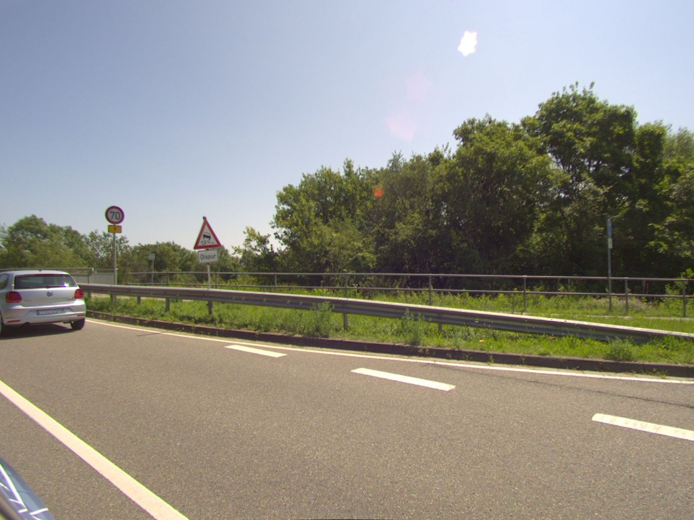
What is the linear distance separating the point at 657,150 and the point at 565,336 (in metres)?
23.6

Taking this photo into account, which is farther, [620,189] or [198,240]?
[620,189]

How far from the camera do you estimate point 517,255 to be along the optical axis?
2620 cm

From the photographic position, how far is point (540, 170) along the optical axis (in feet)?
75.3

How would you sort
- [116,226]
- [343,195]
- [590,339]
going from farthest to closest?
1. [343,195]
2. [116,226]
3. [590,339]

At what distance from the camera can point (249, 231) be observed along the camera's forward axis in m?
33.0

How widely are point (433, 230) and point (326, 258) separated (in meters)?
6.58

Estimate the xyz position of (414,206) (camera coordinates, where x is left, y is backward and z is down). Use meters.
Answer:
(-4.27, -27.23, -3.31)

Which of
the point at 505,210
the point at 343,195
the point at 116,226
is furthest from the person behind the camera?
the point at 343,195

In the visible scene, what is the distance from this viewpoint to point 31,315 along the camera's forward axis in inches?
334

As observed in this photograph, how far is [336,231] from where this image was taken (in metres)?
29.9

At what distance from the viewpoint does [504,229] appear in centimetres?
2418

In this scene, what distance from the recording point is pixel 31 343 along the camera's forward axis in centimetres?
862

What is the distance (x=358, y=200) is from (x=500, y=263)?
1305 cm

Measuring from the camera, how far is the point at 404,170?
2885cm

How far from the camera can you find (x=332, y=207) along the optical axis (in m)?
34.9

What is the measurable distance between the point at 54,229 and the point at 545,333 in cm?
6907

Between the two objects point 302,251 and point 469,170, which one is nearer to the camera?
point 469,170

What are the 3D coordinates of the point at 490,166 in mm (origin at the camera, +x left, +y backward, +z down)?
(-7693, -23124, -4887)

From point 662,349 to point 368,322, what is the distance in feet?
16.9

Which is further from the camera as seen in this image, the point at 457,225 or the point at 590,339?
the point at 457,225

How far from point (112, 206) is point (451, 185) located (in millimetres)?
17171

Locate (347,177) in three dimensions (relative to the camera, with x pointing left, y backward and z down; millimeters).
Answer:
(-35, -33183, -6201)
